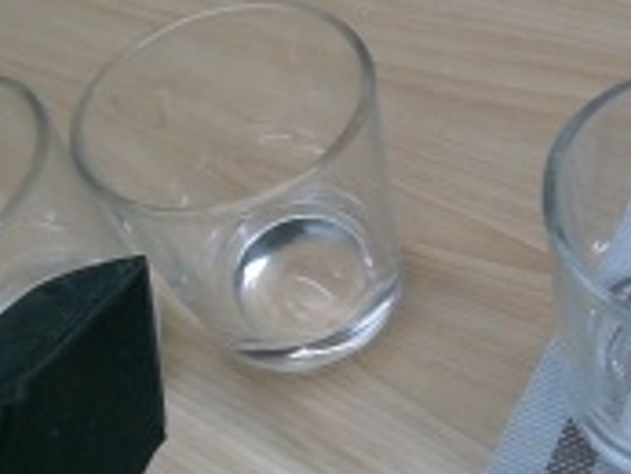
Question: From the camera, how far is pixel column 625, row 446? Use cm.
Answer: Looks like 18.0 cm.

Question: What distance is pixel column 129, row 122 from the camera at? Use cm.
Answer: Its depth is about 21.5 cm.

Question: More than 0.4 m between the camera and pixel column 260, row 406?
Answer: no

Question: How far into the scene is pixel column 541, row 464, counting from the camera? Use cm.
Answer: 20.4 cm, roughly.

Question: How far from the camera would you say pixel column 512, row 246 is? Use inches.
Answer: 9.8 in or so.

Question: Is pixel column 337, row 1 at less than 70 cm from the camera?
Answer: yes

